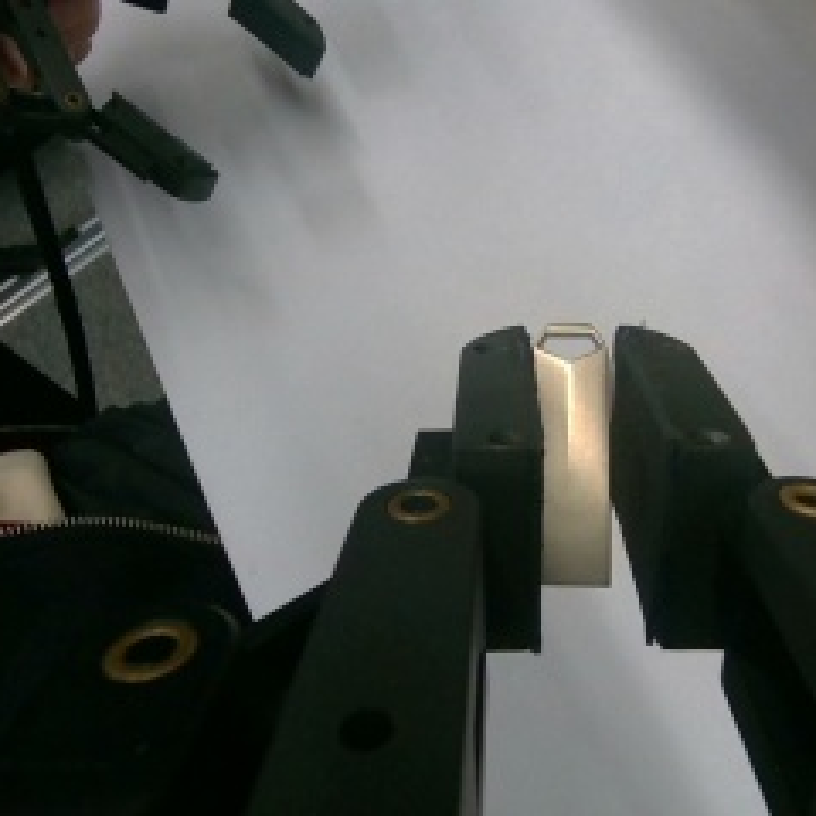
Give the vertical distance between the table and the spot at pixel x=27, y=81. 9.7 cm
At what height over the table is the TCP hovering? 13.3 cm
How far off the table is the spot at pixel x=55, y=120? 8.9 cm
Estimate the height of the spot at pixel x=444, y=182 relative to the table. 0.0 cm
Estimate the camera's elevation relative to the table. 24.0 cm
